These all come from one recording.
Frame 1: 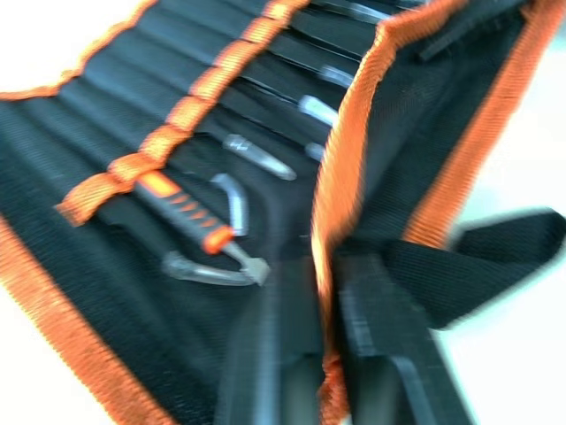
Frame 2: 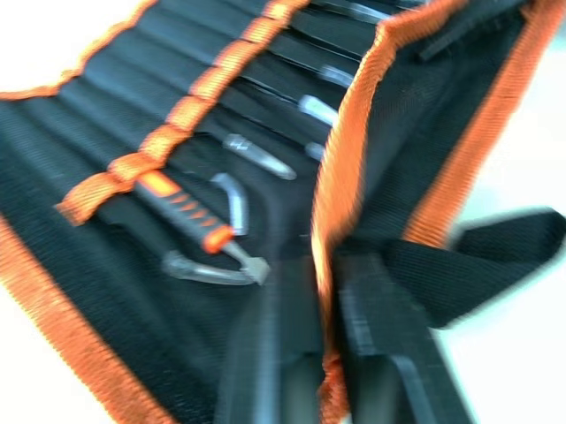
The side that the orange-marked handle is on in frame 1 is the left.
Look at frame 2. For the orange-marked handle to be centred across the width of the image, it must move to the right.
